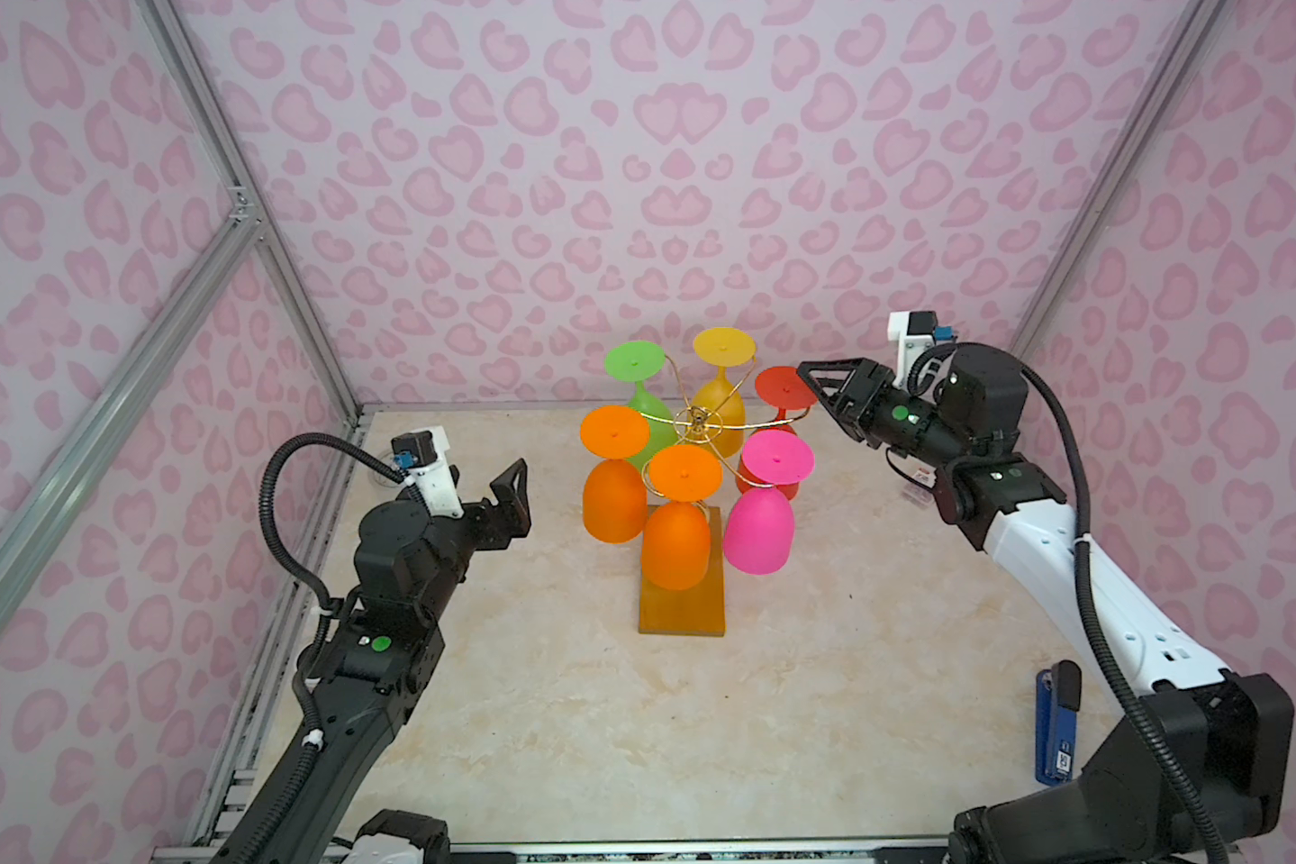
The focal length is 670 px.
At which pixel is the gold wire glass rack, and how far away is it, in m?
(662, 612), 0.947 m
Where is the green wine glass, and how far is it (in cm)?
(638, 361), 82.3 cm
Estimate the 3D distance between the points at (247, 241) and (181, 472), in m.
0.319
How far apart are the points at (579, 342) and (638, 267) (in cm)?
17.8
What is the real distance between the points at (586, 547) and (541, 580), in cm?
8.6
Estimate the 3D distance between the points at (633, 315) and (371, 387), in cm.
50.7
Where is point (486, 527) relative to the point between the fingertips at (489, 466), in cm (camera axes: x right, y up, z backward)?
1.6, -6.1, 8.7
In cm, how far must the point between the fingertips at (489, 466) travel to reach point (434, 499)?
11.4
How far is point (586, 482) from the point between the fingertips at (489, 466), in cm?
11.9
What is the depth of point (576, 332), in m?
1.150
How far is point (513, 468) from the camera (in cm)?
71.2
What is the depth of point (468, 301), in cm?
109.9
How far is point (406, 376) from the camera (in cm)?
121.5
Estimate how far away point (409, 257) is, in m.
1.034
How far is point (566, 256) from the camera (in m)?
1.043
